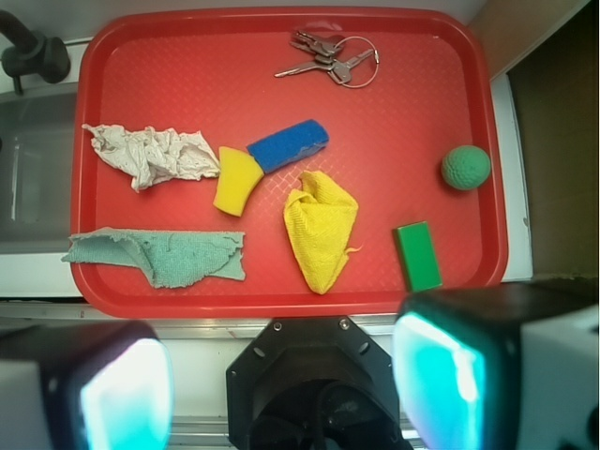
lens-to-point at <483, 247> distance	29.6 centimeters
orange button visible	N
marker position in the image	no marker visible
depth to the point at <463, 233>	29.8 centimeters
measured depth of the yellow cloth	25.6 centimeters
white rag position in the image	<151, 153>
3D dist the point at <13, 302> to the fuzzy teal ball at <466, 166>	46.7 centimeters
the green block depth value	28.6 centimeters
